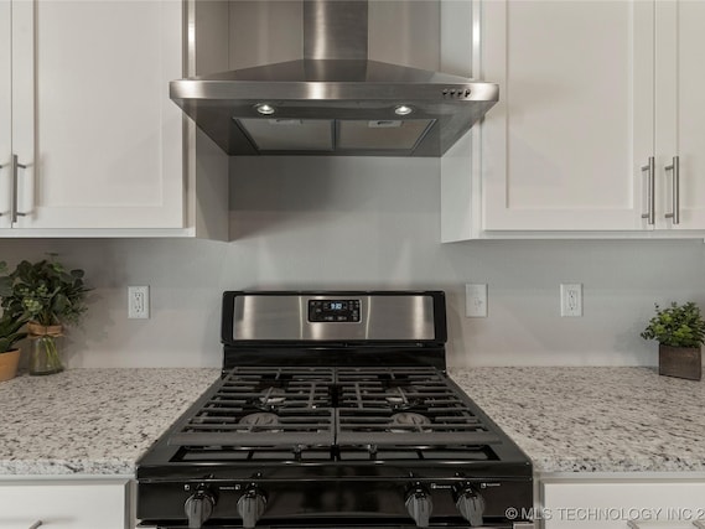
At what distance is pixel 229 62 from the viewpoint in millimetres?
1556

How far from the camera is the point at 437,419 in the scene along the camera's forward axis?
3.38ft

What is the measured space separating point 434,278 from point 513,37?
0.80 m

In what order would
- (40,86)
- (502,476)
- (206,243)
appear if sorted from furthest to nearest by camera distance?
(206,243) → (40,86) → (502,476)

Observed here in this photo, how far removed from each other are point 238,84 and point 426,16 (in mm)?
912

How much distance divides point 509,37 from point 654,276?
3.40 ft

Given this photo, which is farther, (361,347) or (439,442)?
(361,347)

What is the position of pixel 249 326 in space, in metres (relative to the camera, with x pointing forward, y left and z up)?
(1.46, 0.36, -0.22)

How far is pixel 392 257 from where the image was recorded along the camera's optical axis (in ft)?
5.23

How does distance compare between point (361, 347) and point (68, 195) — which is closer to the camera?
point (68, 195)

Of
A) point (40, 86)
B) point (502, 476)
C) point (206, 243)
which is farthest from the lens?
point (206, 243)

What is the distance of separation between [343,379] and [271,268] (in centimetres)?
50

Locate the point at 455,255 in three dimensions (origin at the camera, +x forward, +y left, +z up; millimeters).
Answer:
(1601, -382, 32)

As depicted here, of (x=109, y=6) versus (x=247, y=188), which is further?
(x=247, y=188)

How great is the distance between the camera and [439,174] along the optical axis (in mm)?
1601

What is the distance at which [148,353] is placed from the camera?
154cm

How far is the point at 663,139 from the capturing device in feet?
4.11

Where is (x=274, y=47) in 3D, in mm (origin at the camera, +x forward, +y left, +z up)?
(1564, 290, 804)

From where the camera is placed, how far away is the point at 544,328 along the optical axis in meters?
1.61

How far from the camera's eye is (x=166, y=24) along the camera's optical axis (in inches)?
46.5

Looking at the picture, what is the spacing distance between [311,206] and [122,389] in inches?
34.3

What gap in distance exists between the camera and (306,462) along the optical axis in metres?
0.84

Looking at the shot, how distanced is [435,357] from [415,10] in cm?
126
